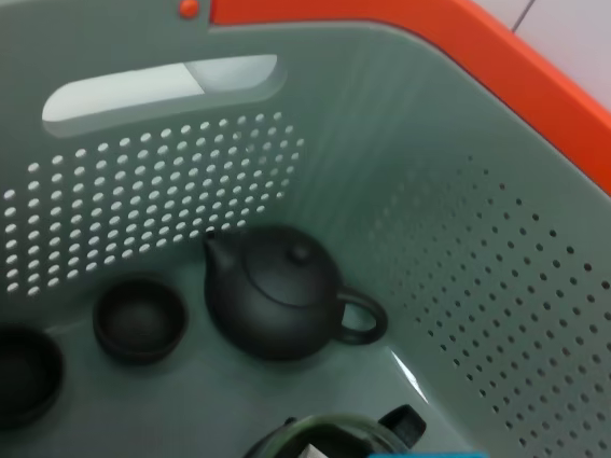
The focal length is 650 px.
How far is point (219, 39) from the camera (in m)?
0.27
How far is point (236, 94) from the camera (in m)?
0.30
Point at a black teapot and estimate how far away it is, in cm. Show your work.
Pixel: (277, 293)
Endpoints: (288, 227), (300, 357)
Size in pixels = √((300 − 288)² + (357 − 227)²) = 131 px
Real size ≈ 7.1 cm
Distance = focal length × real size / size in pixels = 650 × 7.1 / 131 = 35.2 cm
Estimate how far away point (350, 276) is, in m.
0.40
